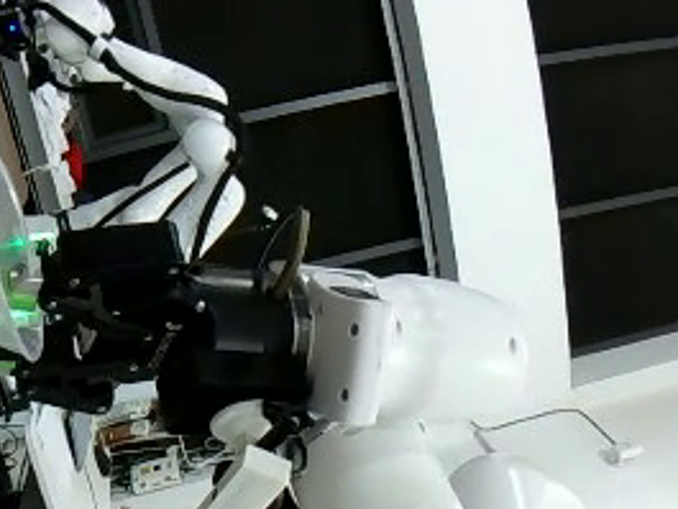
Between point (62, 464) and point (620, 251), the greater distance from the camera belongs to point (620, 251).
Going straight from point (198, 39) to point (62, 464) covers 9.8 ft.
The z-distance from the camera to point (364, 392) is 1.5 ft.
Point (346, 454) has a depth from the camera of 1.9 ft.
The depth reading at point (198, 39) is 15.1 ft.
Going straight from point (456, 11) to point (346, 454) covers 13.9 ft.
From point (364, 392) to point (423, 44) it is 14.0 ft.
